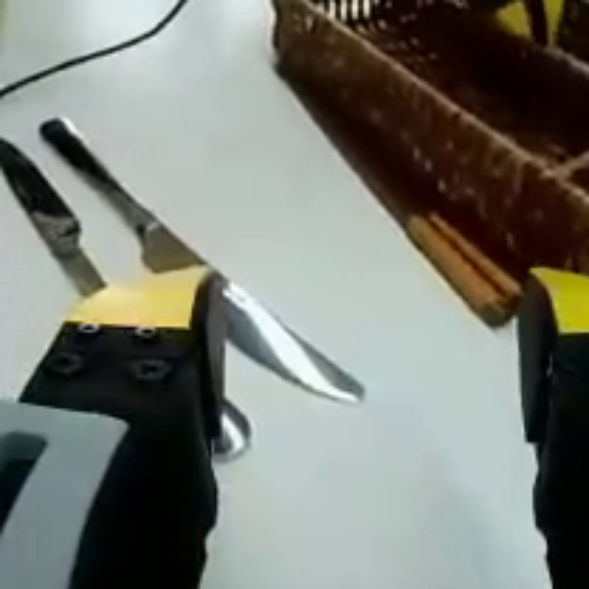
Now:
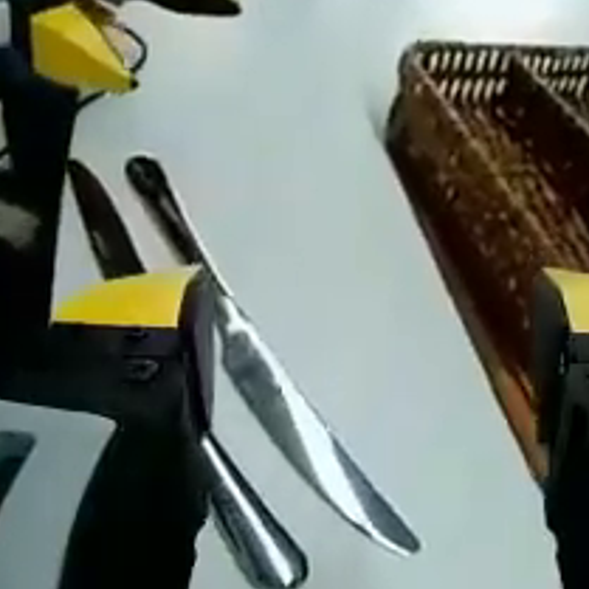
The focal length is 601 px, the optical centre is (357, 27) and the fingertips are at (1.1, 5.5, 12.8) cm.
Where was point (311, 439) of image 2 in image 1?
[271, 335]
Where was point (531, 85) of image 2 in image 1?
out of view
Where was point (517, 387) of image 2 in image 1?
[435, 232]
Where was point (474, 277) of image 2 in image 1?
[375, 150]
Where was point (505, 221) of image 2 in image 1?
[401, 100]
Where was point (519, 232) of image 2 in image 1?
[418, 108]
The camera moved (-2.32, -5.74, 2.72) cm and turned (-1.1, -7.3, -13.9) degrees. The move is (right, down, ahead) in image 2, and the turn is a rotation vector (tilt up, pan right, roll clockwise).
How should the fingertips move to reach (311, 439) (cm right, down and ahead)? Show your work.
In image 1: (271, 335)
Lens distortion: too large to triangulate
Depth by eye: about 17.3 cm
Right of the camera: about -1.6 cm
Down from the camera: about 14.4 cm
From the fingertips = (right, down, depth) - fingertips = (-1.6, 14.4, 17.3) - (1.1, 5.5, 12.8) = (-2.7, 8.9, 4.5) cm
Between the fingers? no
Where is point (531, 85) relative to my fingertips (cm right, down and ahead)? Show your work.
In image 1: out of view, so can't triangulate
Depth by eye: about 36.7 cm
Right of the camera: about 11.0 cm
Down from the camera: about 3.7 cm
From the fingertips = (right, down, depth) - fingertips = (11.0, 3.7, 36.7) - (1.1, 5.5, 12.8) = (9.9, -1.8, 23.9) cm
Between the fingers? no
